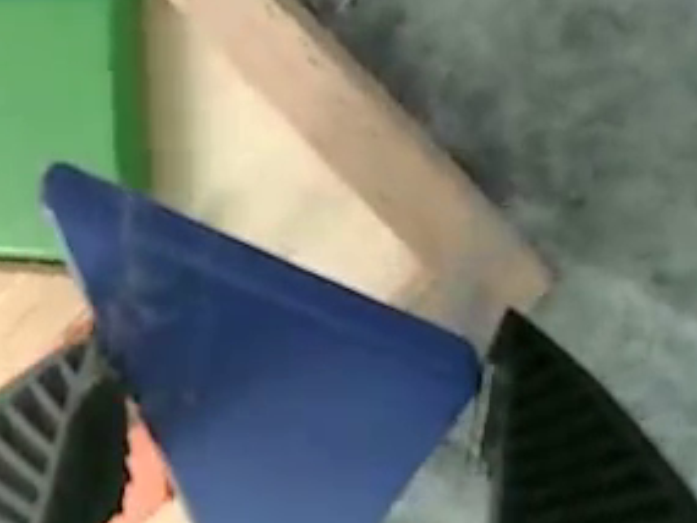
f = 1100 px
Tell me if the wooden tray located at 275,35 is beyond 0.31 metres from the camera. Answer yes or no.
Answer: no
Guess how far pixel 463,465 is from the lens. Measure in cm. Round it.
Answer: I'd say 15 centimetres.
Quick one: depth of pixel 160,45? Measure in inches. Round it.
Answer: Roughly 5 inches from the viewpoint.
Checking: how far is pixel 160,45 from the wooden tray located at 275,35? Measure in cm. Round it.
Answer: About 2 centimetres, straight-line.
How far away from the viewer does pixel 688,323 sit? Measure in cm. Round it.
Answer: Its depth is about 14 centimetres.
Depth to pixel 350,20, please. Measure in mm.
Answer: It's 133 millimetres away.
